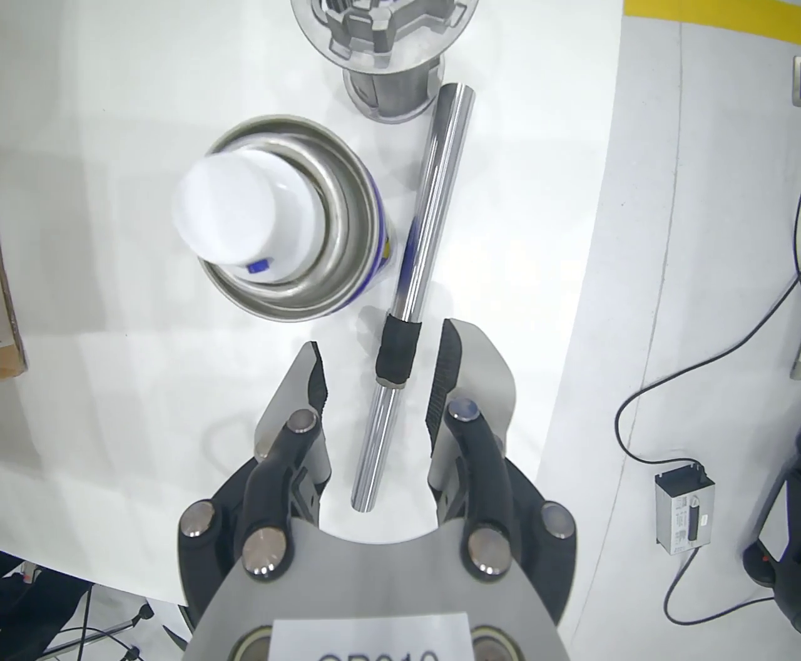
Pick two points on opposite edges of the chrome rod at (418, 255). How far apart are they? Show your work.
Actual size ≈ 22.8 cm
Edge pixels: (359, 511), (459, 83)
Size in the image = √((459 - 359)² + (511 - 83)²) = 440 px
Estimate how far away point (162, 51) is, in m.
0.141
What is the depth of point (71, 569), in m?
0.266
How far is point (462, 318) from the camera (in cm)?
16.7
